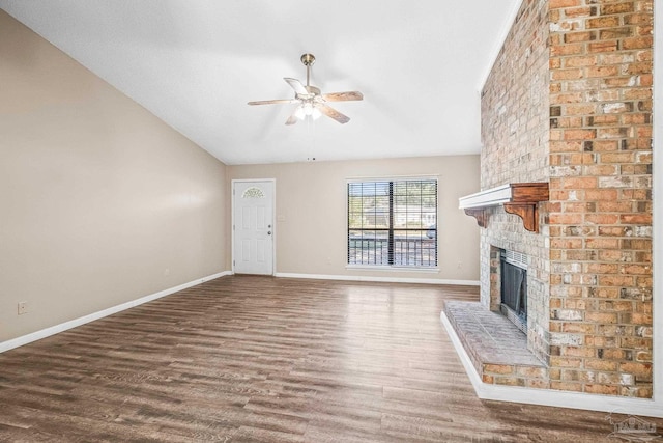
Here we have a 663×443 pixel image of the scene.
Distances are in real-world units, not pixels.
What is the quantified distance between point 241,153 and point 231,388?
15.2ft

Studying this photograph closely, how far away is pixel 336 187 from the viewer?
604 cm

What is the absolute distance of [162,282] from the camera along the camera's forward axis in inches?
186

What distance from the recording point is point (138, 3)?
8.74 feet

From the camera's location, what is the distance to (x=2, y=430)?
5.71 feet

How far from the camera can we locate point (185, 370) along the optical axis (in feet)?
7.92

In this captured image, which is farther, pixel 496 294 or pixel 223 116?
pixel 223 116

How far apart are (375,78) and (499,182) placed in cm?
178

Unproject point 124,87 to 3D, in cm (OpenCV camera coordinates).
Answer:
(-271, -175, 390)

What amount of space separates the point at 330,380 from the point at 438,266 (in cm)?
394

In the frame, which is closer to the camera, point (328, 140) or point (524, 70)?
point (524, 70)

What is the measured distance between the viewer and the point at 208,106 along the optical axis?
14.0ft

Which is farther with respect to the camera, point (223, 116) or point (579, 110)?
point (223, 116)

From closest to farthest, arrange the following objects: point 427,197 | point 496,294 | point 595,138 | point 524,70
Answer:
1. point 595,138
2. point 524,70
3. point 496,294
4. point 427,197

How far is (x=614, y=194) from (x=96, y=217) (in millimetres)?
4983

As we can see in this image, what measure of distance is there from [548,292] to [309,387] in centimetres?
175

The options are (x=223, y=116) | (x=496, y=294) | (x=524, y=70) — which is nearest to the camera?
(x=524, y=70)

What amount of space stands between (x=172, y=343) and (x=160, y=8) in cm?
313

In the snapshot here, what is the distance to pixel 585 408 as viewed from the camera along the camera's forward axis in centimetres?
188

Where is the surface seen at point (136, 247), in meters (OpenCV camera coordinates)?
(-2.78, 0.37, 4.23)

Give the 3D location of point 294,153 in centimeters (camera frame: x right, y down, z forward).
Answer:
(-71, -132, 575)

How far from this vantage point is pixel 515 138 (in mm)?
2461

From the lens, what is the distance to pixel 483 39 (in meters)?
2.78
